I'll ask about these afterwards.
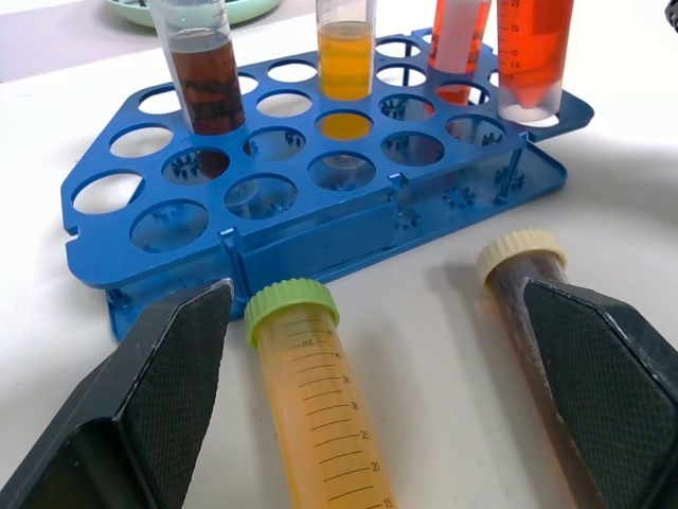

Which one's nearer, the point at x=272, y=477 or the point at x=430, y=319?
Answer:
the point at x=272, y=477
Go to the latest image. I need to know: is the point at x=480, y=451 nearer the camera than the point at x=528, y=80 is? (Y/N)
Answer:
Y
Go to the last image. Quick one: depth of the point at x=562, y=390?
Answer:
8.4cm
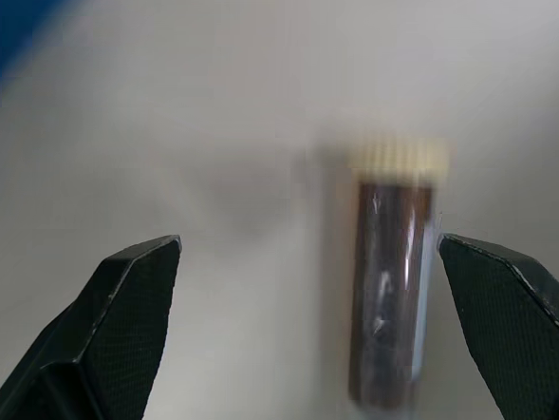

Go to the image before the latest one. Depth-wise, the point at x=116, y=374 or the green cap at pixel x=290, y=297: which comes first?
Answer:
the point at x=116, y=374
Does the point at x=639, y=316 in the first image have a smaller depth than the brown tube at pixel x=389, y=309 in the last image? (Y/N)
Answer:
Y
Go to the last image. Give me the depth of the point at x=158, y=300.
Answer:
8.4cm
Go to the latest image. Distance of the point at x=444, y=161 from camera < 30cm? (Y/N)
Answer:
Y
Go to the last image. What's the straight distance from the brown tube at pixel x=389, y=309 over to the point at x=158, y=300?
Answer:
10.0cm
